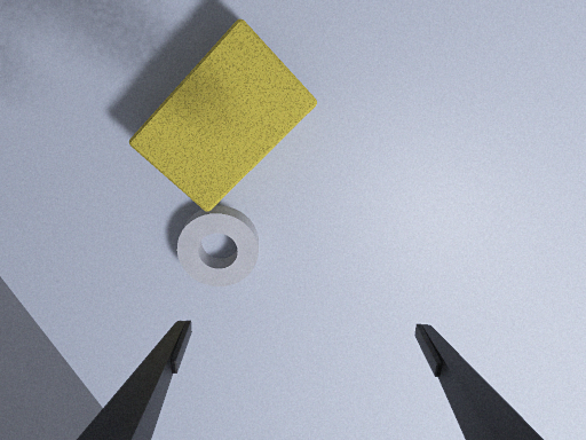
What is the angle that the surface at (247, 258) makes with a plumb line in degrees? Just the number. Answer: 90
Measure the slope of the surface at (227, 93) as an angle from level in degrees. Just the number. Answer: 0
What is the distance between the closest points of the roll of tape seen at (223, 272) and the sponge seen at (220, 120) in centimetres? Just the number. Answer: 0.8
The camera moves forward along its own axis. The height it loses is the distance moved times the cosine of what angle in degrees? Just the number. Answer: 21
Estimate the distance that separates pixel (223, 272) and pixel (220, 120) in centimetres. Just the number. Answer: 12.8
